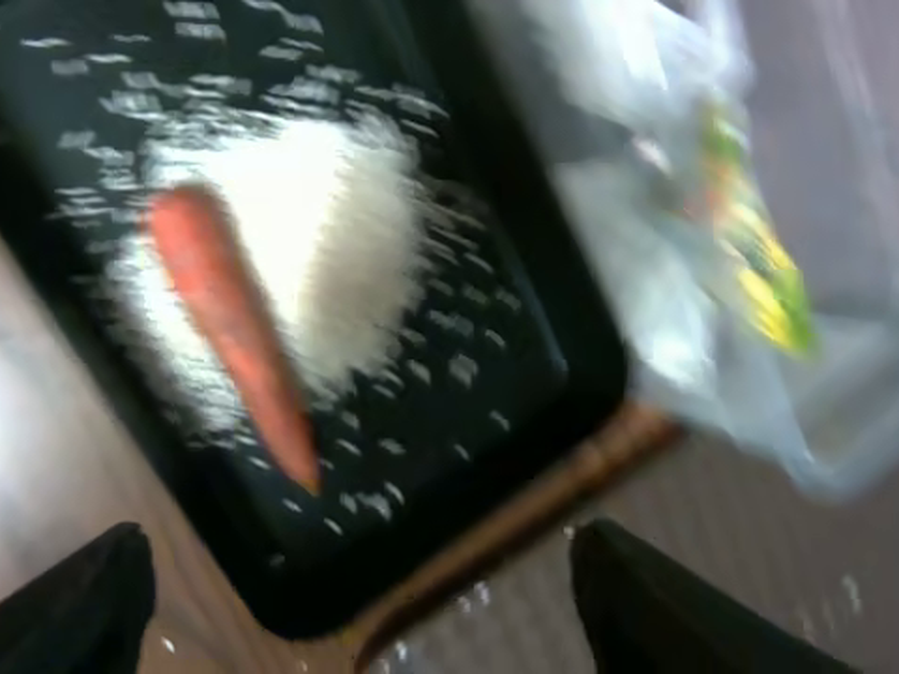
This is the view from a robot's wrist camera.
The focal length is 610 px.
- lateral correction for the carrot at (x=231, y=328): 4.8 centimetres left
- forward gap from the fingertips along the tool axis to the carrot at (x=231, y=328): 13.6 centimetres
